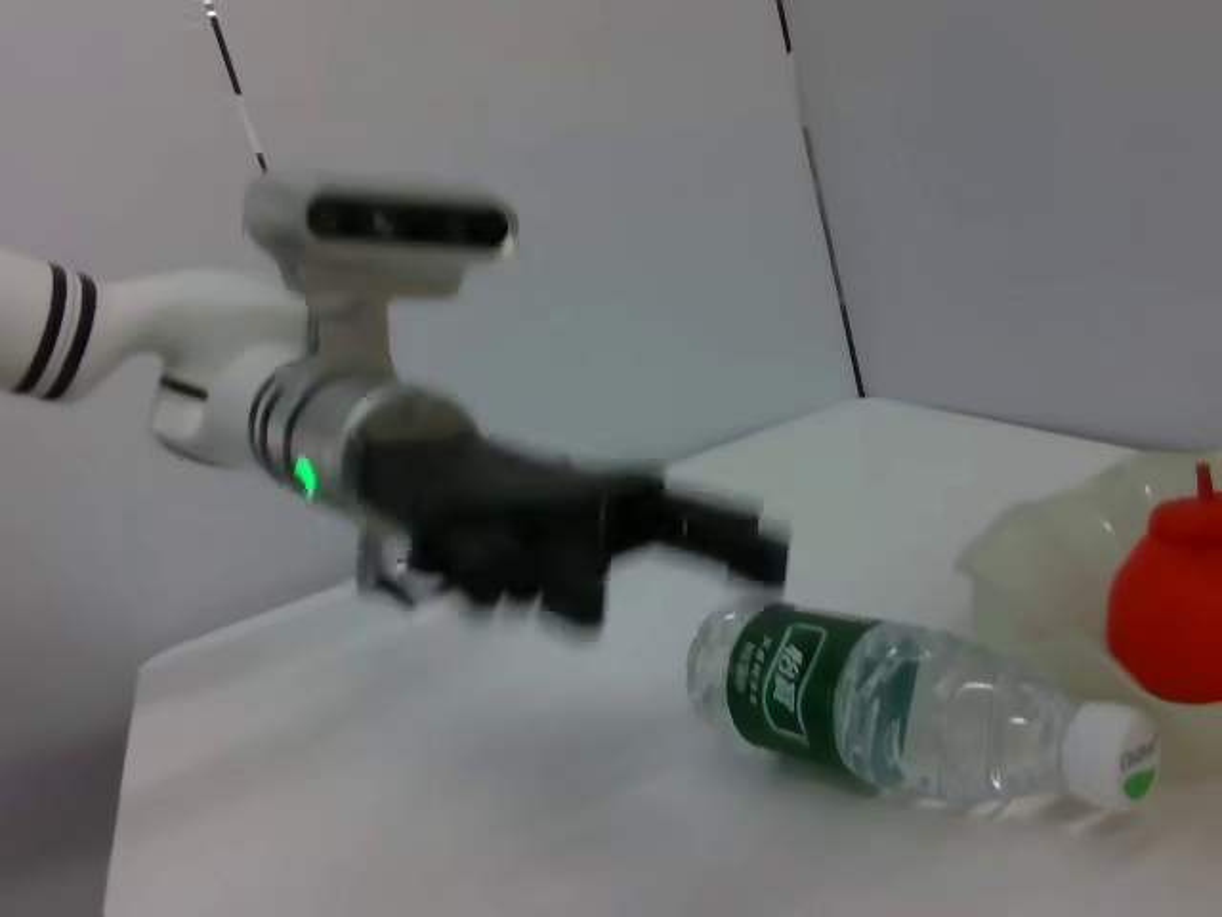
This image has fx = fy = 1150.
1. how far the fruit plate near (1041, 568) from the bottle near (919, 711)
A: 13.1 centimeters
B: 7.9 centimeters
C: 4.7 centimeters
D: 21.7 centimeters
A
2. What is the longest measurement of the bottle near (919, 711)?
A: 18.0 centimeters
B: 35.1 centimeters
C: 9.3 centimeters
A
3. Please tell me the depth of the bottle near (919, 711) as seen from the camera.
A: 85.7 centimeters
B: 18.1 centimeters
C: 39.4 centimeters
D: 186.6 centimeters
C
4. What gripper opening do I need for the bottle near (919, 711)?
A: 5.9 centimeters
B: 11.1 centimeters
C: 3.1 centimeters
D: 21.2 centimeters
A
